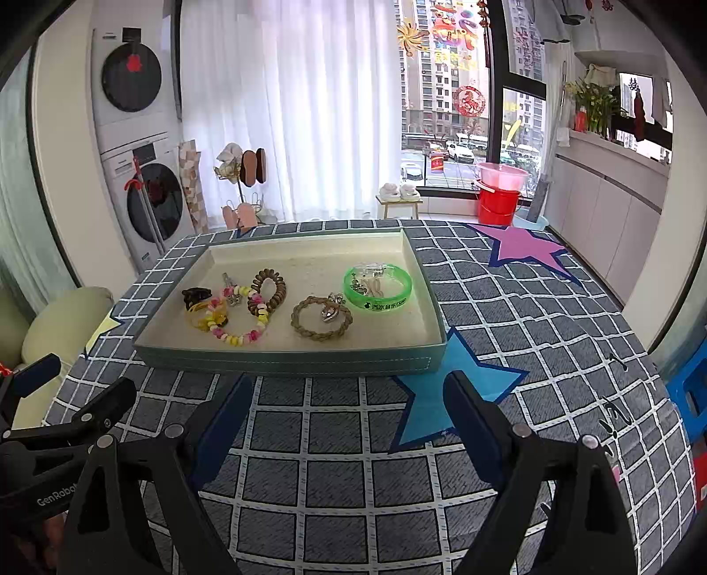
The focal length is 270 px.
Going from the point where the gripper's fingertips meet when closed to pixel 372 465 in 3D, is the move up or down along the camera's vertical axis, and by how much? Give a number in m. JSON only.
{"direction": "down", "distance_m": 0.072}

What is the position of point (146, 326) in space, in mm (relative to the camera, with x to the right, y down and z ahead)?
(-212, 26, 231)

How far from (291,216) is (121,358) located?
71.67 inches

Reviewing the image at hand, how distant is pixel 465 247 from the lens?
374mm

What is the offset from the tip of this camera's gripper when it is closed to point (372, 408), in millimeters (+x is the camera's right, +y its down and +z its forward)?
(19, 43, 62)

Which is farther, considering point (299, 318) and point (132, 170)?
point (132, 170)

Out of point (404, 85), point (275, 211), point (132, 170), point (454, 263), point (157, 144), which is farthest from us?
point (275, 211)

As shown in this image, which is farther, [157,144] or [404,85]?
[404,85]

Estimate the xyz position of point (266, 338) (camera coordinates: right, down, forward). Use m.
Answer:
(-0.076, 0.035, 0.251)

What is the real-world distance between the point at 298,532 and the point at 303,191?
75.97 inches

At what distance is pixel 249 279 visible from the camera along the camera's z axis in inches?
13.20

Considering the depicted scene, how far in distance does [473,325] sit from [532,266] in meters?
0.18

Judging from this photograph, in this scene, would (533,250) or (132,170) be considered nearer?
(533,250)

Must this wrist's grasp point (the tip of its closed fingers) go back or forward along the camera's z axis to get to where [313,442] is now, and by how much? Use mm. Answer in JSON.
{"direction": "forward", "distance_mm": 42}

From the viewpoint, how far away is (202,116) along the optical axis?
145.9 centimetres

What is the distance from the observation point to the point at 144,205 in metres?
0.95

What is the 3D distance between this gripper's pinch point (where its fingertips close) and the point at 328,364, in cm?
7.7

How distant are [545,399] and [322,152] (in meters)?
1.83

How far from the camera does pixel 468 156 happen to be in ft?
5.54

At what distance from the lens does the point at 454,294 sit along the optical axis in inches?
11.47

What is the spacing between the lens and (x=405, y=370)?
20.8cm

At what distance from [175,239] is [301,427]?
1.78 m

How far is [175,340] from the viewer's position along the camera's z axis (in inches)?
9.95

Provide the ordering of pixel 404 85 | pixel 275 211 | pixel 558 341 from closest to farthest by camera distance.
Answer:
1. pixel 558 341
2. pixel 404 85
3. pixel 275 211

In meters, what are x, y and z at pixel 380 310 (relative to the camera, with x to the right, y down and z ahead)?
(0.034, 0.009, 0.272)

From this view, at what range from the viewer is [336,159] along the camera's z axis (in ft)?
5.39

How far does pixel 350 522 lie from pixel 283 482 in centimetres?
5.1
